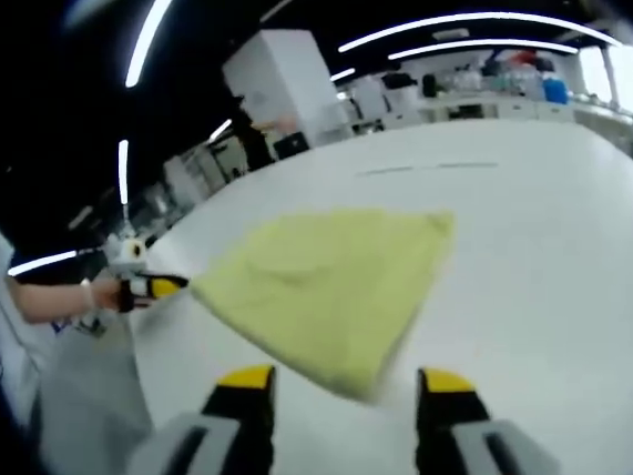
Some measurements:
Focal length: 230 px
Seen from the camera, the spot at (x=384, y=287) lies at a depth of 18.7 cm.
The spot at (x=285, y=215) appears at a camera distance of 45.9 cm.
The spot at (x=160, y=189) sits 494.4 cm from the camera.
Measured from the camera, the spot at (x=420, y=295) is 16.5 cm away.
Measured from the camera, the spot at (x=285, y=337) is 18.8 cm away.
